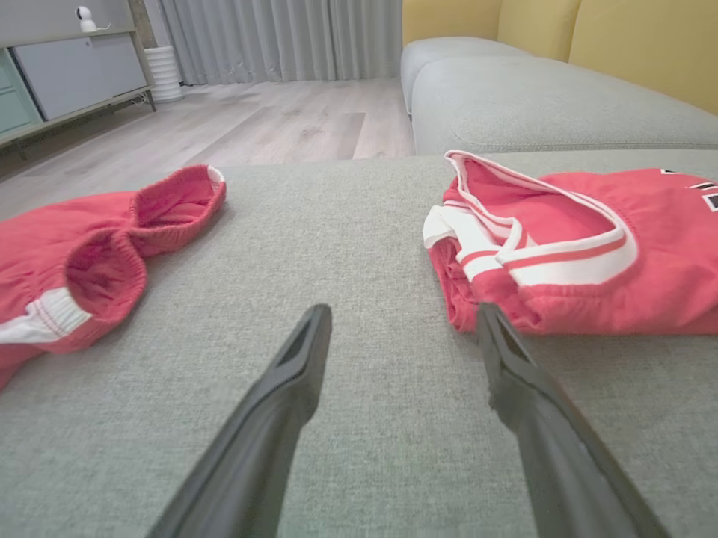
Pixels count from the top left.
### camera distance: the sofa cushion at (x=373, y=224) less than the folded red jersey at (x=642, y=246)? Reply YES or NO.
NO

### What distance separates the folded red jersey at (x=642, y=246) from the spot at pixel (x=292, y=57)? Measure in inches.
about 148.4 inches

### the depth at the spot at pixel (x=269, y=438)? Measure in inches.
about 2.6 inches

### Guess how far the spot at pixel (x=292, y=57) is from the lens. Measure in inches.
about 132.3 inches

### Give the range difference of the spot at pixel (x=315, y=49) relative to the spot at pixel (x=376, y=135). Measure in inches.
about 58.5 inches

### please estimate depth for the spot at pixel (x=314, y=512)
Measure in inches.
about 5.0 inches

